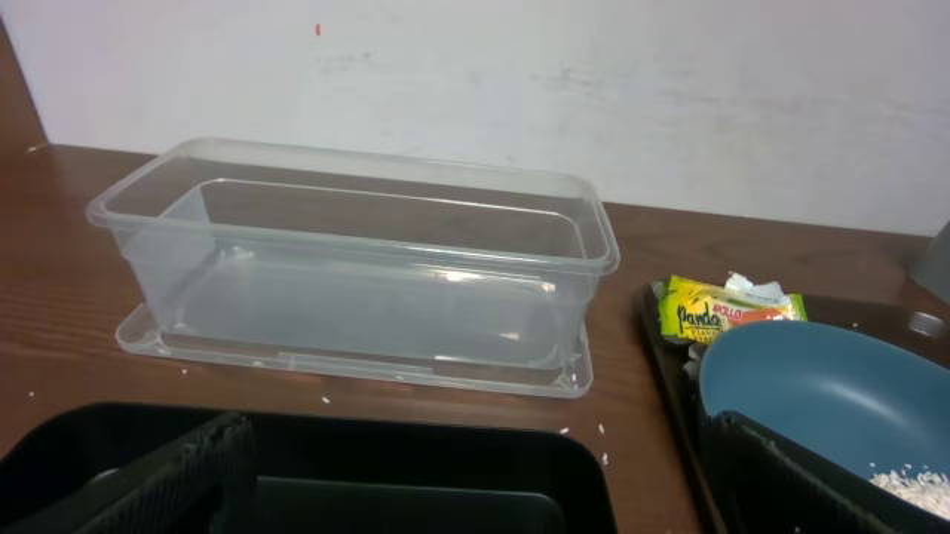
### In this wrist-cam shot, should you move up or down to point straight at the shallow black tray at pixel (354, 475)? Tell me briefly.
That's a move down.

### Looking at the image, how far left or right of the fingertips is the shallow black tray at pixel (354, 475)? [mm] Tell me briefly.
My estimate is 66 millimetres left.

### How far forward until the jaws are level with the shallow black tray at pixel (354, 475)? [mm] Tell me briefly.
Something like 111 millimetres.

